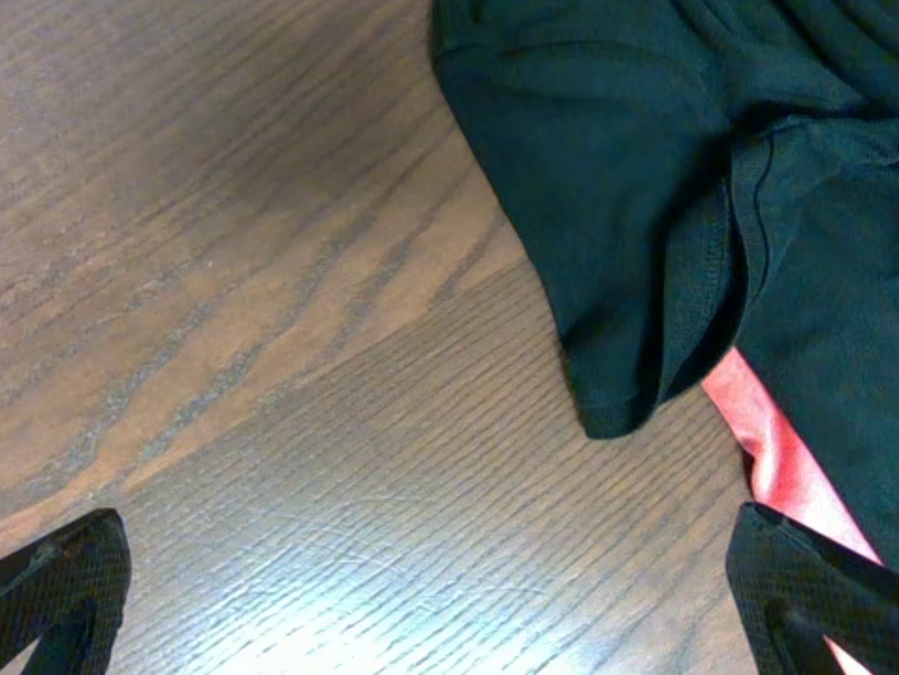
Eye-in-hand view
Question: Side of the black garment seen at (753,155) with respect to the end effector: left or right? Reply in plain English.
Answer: With respect to the fingers, the black garment seen at (753,155) is located on the right.

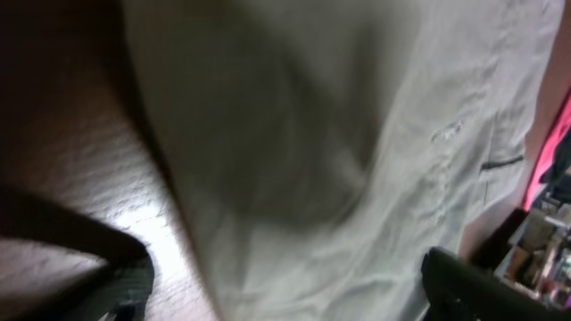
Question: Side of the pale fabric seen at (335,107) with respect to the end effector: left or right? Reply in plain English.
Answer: With respect to the fingers, the pale fabric seen at (335,107) is located on the right.

